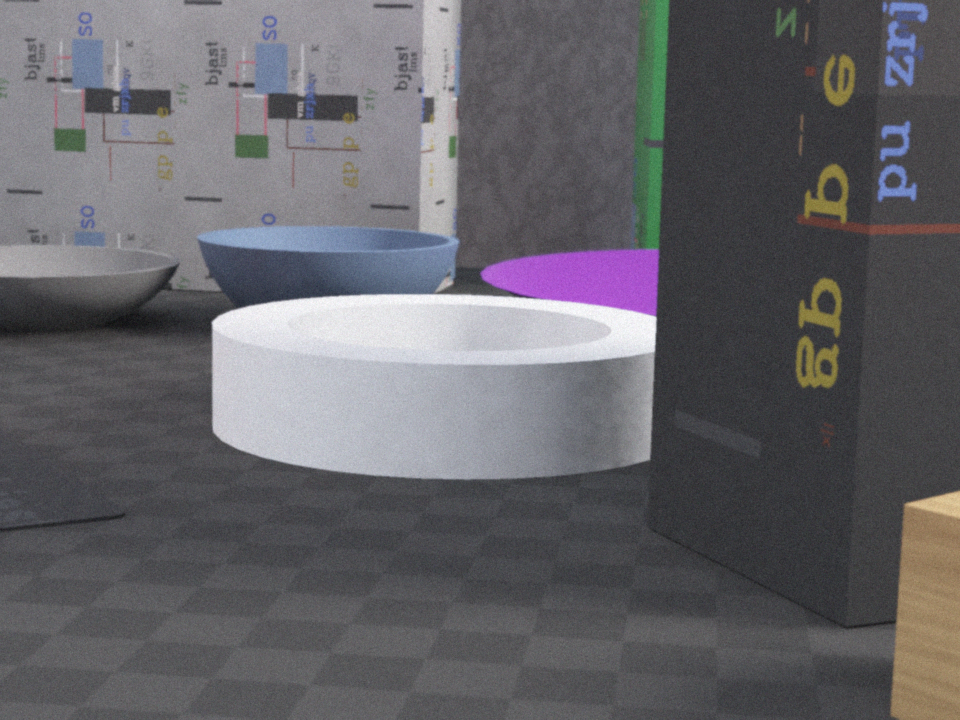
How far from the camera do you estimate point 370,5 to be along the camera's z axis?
62.0 centimetres

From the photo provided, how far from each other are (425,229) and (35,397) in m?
0.222

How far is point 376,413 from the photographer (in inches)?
14.43

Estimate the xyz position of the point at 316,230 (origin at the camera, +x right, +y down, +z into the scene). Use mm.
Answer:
(-55, -44, 601)

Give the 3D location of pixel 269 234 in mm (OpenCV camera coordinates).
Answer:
(-70, -42, 594)

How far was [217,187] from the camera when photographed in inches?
25.29

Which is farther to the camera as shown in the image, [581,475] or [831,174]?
[581,475]

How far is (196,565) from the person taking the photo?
30.0cm

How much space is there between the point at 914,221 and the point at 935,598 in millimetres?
63

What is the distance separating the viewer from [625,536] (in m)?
0.326

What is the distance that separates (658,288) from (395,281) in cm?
22.2

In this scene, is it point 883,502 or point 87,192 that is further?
point 87,192

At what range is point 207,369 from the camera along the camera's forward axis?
19.27 inches

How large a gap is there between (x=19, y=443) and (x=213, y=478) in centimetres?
5.2

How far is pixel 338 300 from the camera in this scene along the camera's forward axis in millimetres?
456

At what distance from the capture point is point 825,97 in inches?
10.70

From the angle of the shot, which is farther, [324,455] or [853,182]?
[324,455]
